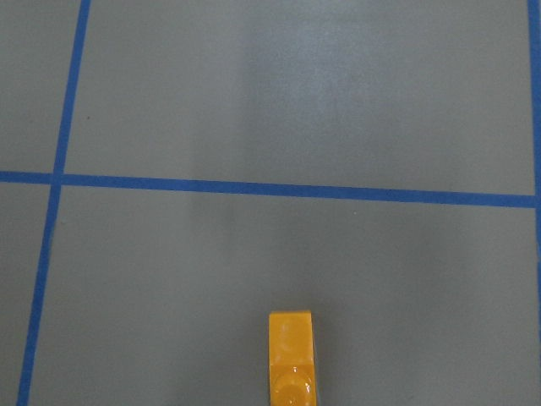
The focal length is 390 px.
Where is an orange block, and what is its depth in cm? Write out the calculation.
Position in the image: (292, 370)
Edge pixels: (269, 358), (314, 358)
Size in the image = 314 - 269 = 45 px
True size ≈ 3.1 cm
Distance = focal length · true size / size in the image = 390 · 3.1 / 45 = 26.9 cm
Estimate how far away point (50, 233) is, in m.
0.332
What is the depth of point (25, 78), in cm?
35.5
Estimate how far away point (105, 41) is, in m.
0.354
